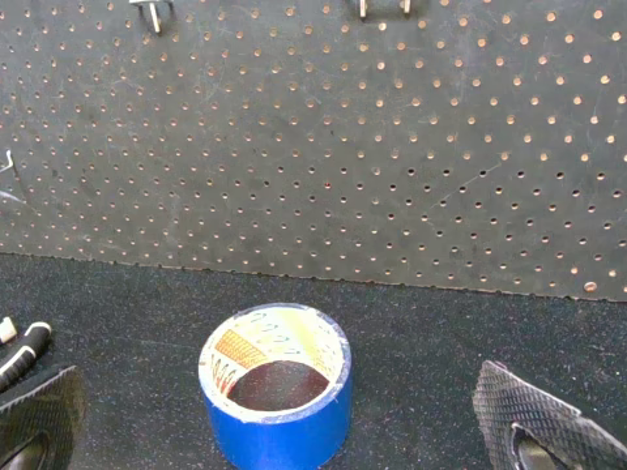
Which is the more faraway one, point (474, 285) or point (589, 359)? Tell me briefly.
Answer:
Point (474, 285), by depth.
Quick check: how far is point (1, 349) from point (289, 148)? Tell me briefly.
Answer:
11.1 inches
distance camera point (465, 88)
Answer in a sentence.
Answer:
Its depth is about 11.9 inches.
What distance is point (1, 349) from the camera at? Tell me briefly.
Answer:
Close to 12.7 inches.
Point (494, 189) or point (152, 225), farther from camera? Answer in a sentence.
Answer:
That would be point (152, 225).
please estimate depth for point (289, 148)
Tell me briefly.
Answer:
13.5 inches or so.
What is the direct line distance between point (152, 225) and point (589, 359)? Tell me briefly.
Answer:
14.4 inches or so.
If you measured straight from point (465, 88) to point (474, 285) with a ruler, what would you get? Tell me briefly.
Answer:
approx 6.3 inches
